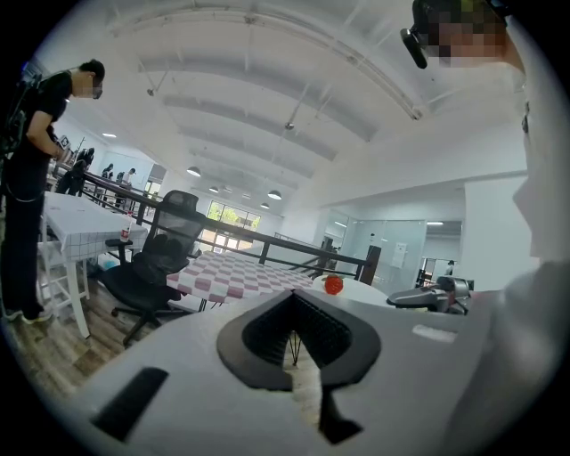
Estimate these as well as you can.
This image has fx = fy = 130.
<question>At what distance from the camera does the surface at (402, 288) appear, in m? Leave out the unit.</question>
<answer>2.955</answer>
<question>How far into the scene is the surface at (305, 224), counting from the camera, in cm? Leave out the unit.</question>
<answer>536.1</answer>
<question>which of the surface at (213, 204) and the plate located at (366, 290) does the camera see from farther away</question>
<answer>surface at (213, 204)</answer>
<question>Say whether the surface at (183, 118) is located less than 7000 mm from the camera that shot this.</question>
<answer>Yep.</answer>
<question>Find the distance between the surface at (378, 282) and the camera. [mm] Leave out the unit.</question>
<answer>3676</answer>
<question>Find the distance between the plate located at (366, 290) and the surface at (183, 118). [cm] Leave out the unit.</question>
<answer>629.2</answer>
